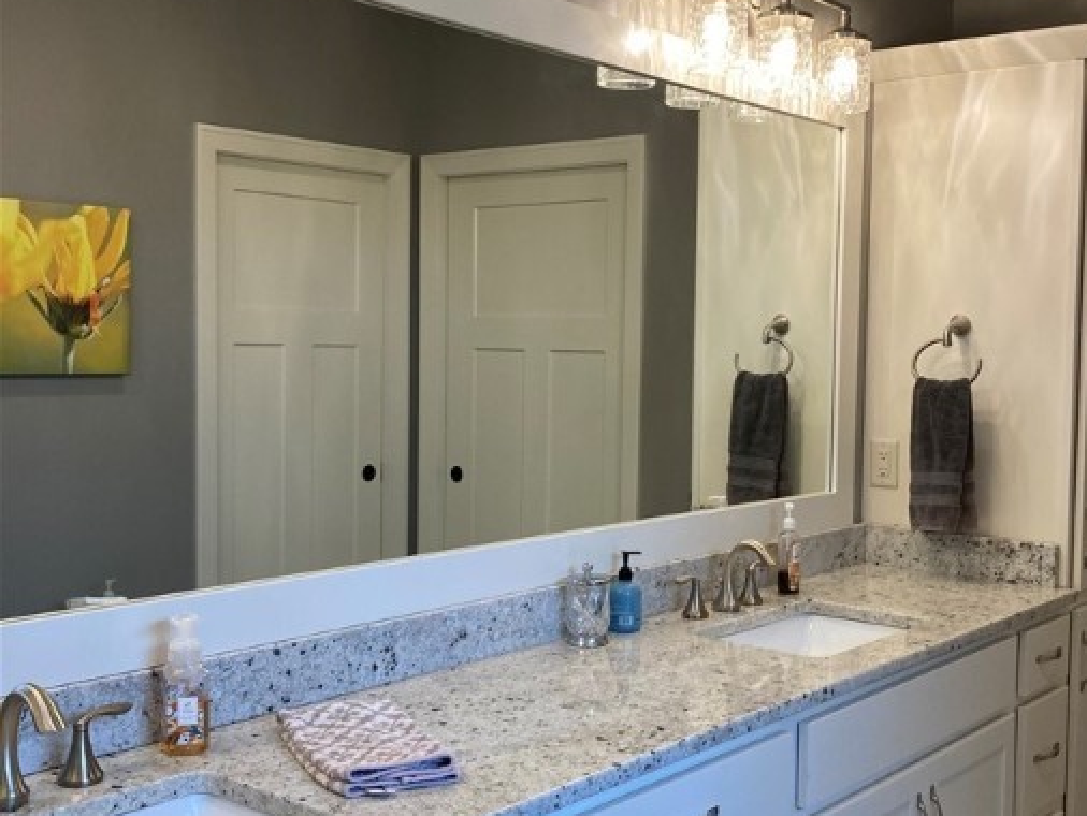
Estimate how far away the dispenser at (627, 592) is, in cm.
257.6
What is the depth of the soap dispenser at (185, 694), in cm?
179.9
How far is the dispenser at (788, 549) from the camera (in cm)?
300.4
